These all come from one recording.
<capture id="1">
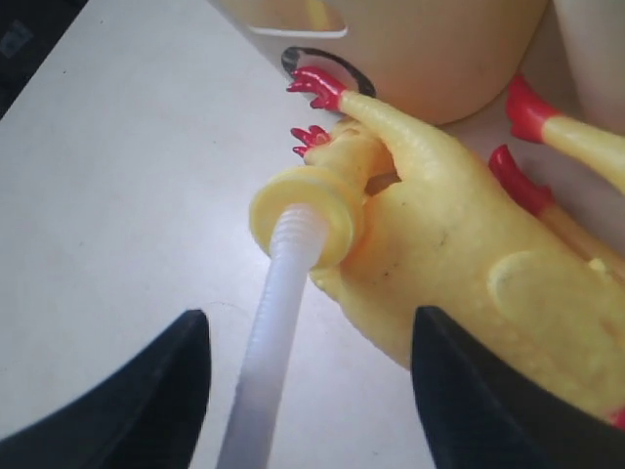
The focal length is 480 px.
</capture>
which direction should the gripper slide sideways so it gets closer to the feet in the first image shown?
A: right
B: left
A: right
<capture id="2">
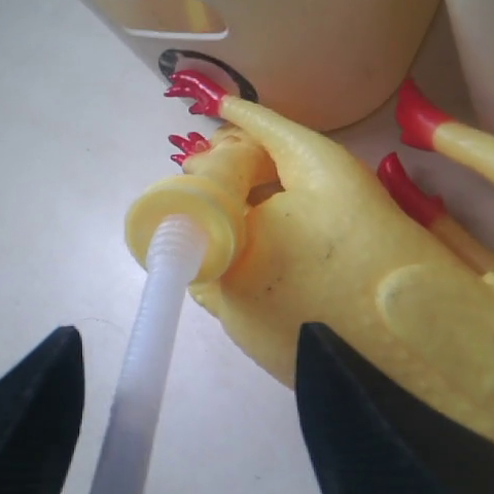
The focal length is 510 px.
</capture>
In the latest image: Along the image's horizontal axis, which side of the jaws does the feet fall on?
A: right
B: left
A: right
